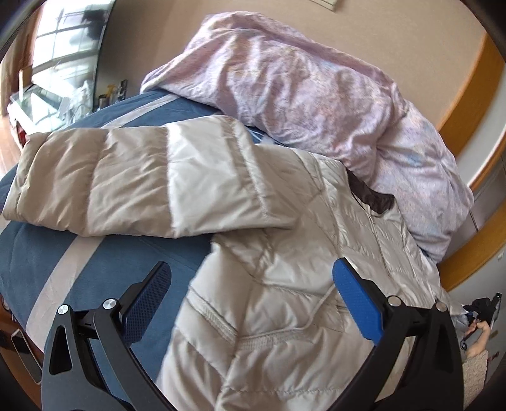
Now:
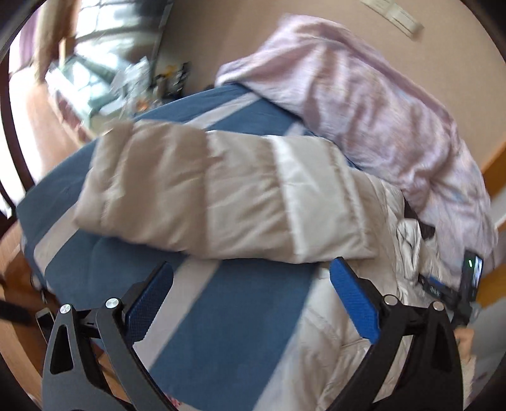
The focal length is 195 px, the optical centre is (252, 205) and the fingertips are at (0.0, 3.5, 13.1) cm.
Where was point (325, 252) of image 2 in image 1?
[206, 222]
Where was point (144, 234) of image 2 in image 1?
[40, 216]
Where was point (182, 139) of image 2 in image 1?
[80, 138]
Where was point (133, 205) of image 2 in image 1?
[36, 194]
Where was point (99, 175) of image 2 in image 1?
[18, 176]
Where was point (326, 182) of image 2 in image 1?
[214, 152]
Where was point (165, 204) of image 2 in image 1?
[57, 190]
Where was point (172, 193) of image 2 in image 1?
[63, 181]
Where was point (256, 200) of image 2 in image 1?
[134, 179]
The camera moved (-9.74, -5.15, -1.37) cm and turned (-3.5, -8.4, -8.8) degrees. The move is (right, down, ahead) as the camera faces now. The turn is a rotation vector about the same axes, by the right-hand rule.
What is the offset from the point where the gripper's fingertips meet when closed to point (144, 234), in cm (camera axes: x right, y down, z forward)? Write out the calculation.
Match in image 1: (40, 216)
Lens distortion: too large to triangulate
Depth by eye ≈ 14.4 cm
Right of the camera ≈ -9.0 cm
Down from the camera ≈ 2.4 cm
From the fingertips = (right, down, depth) - fingertips = (-9.0, 2.4, 14.4) - (0.0, 3.5, 13.1) = (-9.0, -1.1, 1.3) cm
Would closing now pinch that exact spot? no
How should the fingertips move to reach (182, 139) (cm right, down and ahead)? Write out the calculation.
Match in image 1: (80, 138)
Lens distortion: too large to triangulate
Depth by eye ≈ 19.9 cm
Right of the camera ≈ -7.8 cm
Down from the camera ≈ -7.4 cm
From the fingertips = (right, down, depth) - fingertips = (-7.8, -7.4, 19.9) - (0.0, 3.5, 13.1) = (-7.8, -10.9, 6.8) cm
Would closing now pinch that exact spot? no
